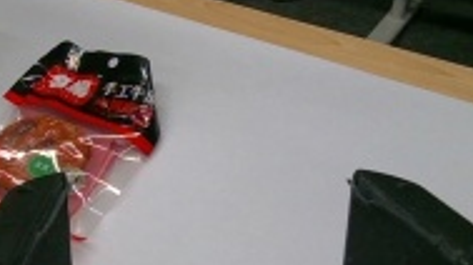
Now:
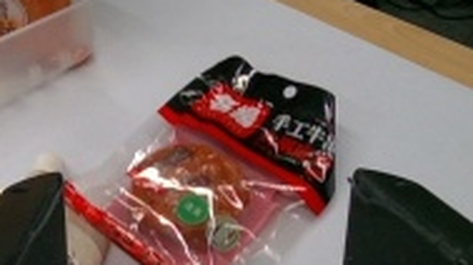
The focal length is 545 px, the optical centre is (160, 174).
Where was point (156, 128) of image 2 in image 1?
[3, 110]
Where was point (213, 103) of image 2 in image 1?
[52, 83]
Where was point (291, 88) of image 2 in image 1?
[114, 60]
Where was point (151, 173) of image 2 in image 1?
[3, 146]
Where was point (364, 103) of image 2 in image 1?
[180, 65]
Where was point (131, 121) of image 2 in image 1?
out of view
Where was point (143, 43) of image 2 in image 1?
out of view
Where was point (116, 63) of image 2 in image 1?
out of view
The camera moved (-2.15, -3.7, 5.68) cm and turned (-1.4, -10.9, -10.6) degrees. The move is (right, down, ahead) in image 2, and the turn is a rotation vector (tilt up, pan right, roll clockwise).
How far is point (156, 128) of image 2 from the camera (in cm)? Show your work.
Same point in image 1: (3, 110)
Lens distortion: small
With the camera's turn undone = (3, 110) rotated by (1.4, 10.9, 10.6) degrees = (125, 81)
Disparity in y = 81 - 128 = -47 px
Pixels from centre = 81 - 174 = -93 px
Depth = (focal length * move down - pixels from centre * move ahead) / disparity = (545 * (-3.7) - (-93) * 5.68) / (-47) = (-2016.5 - (-528.24)) / (-47) = -1488.26 / (-47) = 31.7 cm
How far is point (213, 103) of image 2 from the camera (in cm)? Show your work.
Same point in image 1: (52, 83)
Lens distortion: small
With the camera's turn undone = (52, 83) rotated by (1.4, 10.9, 10.6) degrees = (176, 62)
Disparity in y = 62 - 103 = -41 px
Pixels from centre = 62 - 174 = -112 px
Depth = (focal length * move down - pixels from centre * move ahead) / disparity = (545 * (-3.7) - (-112) * 5.68) / (-41) = (-2016.5 - (-636.16)) / (-41) = -1380.34 / (-41) = 33.7 cm
